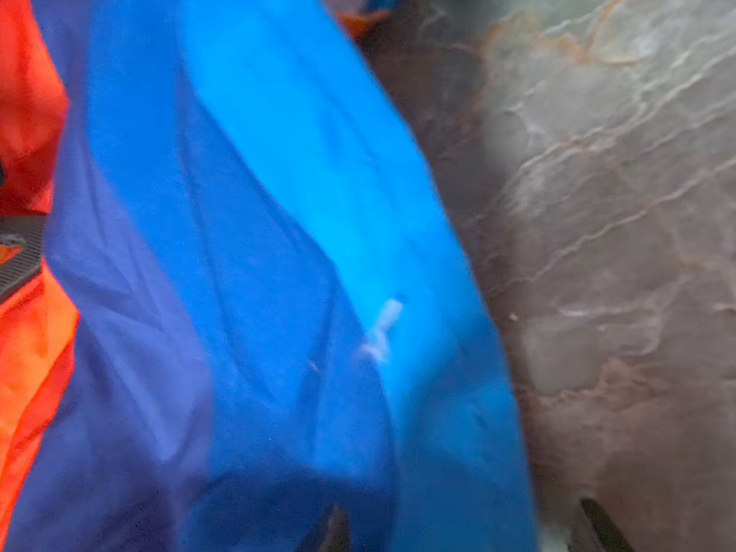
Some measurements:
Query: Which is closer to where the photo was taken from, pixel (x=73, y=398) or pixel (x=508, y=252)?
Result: pixel (x=508, y=252)
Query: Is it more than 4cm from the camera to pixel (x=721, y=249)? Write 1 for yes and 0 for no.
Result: 1
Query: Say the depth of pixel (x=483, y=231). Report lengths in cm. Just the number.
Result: 10.8
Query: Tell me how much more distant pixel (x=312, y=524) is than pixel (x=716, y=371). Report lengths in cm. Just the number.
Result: 3.5
